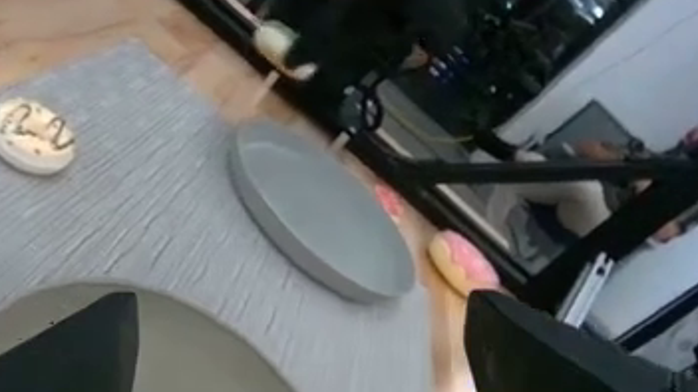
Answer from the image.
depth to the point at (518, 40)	3462 mm.
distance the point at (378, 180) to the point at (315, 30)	329 mm.
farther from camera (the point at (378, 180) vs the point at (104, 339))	The point at (378, 180).
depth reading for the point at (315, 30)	468 mm.
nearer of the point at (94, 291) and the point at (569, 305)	The point at (94, 291).
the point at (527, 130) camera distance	3816 mm.
